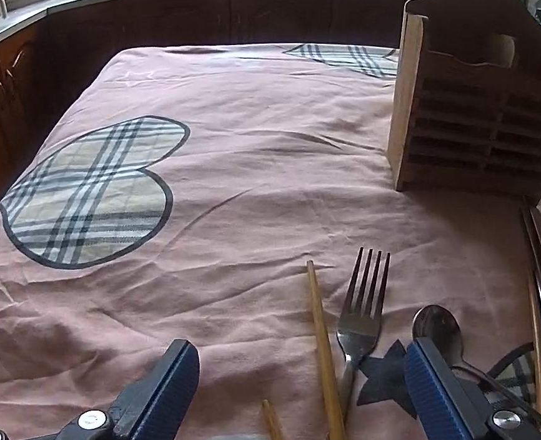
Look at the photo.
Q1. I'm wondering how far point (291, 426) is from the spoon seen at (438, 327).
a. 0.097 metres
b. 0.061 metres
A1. a. 0.097 metres

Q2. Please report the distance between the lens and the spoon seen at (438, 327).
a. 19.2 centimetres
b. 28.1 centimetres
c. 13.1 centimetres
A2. a. 19.2 centimetres

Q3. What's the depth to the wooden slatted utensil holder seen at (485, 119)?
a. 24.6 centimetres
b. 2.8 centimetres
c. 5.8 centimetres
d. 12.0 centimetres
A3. a. 24.6 centimetres

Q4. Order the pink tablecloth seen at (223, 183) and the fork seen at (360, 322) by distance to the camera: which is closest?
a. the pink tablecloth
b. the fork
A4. b. the fork

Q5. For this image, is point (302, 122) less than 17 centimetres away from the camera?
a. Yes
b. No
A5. b. No

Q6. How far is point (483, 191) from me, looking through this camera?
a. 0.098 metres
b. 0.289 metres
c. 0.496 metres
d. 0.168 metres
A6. b. 0.289 metres

